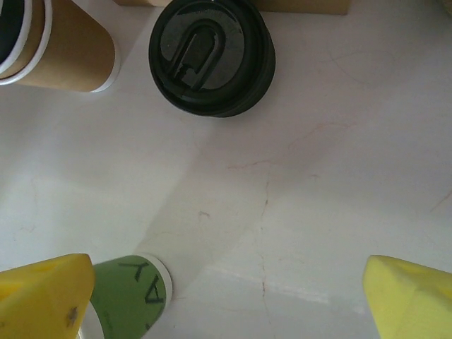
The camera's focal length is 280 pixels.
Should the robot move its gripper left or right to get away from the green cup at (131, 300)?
right
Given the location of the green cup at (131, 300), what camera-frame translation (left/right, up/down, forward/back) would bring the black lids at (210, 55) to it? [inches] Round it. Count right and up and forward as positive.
[-2, -7, 0]
